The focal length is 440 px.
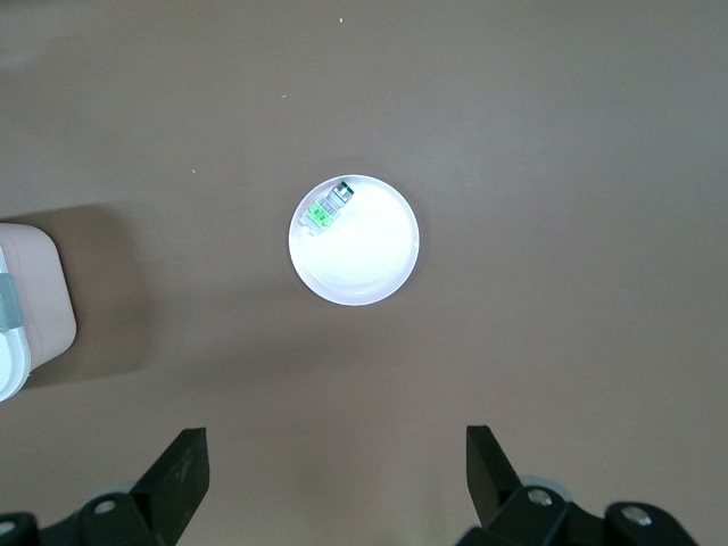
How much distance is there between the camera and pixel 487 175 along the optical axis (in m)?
0.626

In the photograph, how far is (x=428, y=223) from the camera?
636 mm

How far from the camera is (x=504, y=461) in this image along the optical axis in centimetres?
12.3

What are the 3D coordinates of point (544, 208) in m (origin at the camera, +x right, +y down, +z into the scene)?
(0.255, -0.095, 0.631)

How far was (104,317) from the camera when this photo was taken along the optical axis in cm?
65.9

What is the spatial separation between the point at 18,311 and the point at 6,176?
0.249 m

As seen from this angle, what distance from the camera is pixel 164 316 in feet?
2.158

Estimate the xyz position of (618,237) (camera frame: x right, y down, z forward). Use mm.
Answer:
(366, -55, 635)

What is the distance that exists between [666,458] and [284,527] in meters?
0.610

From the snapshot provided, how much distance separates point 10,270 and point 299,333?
36.7 cm

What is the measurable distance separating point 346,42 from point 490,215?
314 millimetres

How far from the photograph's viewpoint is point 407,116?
2.022ft

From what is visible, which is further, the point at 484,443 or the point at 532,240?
the point at 532,240

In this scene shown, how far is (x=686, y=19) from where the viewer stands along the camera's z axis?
59.6 cm

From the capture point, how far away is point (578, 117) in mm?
614

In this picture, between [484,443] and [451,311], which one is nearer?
[484,443]

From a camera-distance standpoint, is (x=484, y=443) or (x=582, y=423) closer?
(x=484, y=443)
